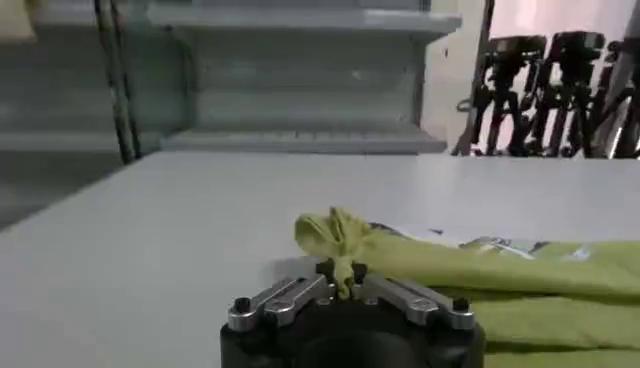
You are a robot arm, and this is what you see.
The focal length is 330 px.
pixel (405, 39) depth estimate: 1.291 m.
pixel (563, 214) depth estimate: 0.392 m.
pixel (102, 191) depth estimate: 0.438 m.
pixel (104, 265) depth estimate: 0.276 m.
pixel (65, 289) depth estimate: 0.246 m.
